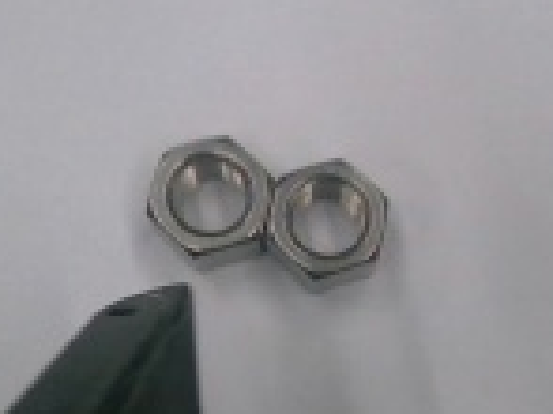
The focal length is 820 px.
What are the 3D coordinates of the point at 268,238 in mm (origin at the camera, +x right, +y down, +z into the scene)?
(-1, 6, 151)

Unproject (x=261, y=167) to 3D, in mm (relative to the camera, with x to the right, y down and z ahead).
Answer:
(-2, -7, 152)

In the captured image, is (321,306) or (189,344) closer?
(189,344)

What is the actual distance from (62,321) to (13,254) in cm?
1.6

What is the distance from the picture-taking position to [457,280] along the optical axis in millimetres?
155

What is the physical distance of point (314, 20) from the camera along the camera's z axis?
17.0 centimetres

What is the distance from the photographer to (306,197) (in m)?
0.15

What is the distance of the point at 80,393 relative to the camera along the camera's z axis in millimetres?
74

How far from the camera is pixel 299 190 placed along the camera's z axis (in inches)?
5.97

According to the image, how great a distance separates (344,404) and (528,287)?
42 millimetres

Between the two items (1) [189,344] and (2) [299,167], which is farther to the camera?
(2) [299,167]

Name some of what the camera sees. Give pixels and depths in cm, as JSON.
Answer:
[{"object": "white table", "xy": [54, 5], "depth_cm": 17.2}]

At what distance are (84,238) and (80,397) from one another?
3.49 inches

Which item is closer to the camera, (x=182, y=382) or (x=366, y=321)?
(x=182, y=382)

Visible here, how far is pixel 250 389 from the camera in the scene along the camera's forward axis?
0.492ft

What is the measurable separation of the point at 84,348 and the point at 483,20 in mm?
119

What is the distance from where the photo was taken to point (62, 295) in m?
0.16

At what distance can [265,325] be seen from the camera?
15.3 centimetres
